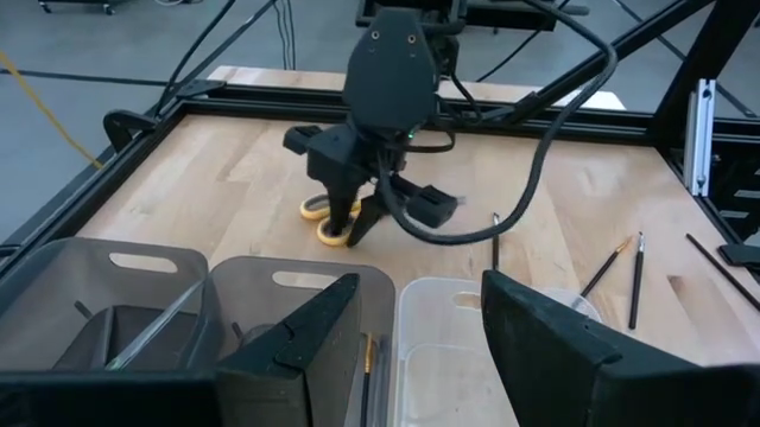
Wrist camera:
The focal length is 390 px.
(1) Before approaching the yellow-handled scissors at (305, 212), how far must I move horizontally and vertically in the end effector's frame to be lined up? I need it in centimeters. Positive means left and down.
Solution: 10.0, 9.1
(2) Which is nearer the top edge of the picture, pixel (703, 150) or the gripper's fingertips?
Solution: pixel (703, 150)
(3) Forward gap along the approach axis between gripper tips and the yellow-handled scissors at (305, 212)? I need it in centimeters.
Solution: 32.1
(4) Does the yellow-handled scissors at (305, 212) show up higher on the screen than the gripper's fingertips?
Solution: yes
